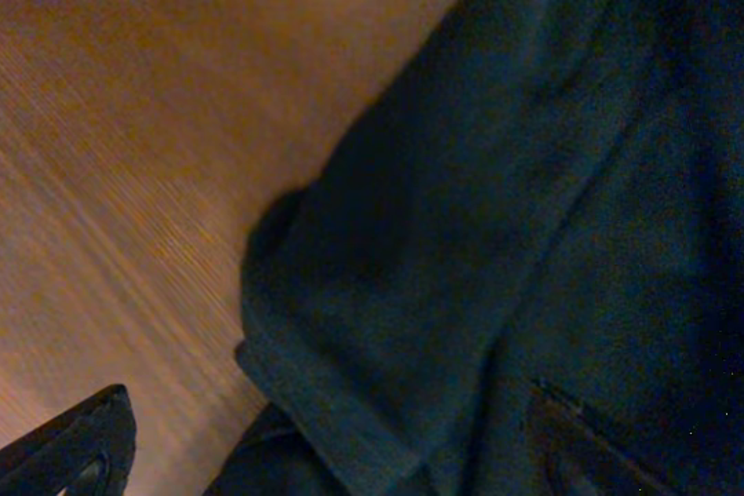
[request] The black garment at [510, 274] is how far from the camera? Measure in millimetres.
[reply] 178 millimetres
[request] In this picture, the black garment is left of the gripper or right?
[reply] right
